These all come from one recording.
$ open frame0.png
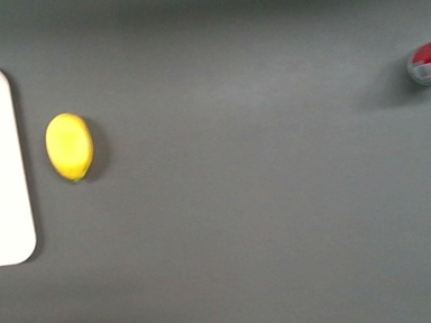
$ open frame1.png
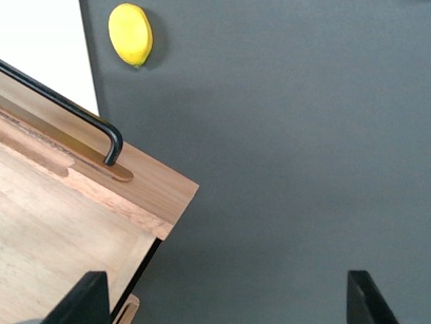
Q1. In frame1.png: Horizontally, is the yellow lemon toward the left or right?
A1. left

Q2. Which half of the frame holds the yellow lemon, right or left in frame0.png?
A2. left

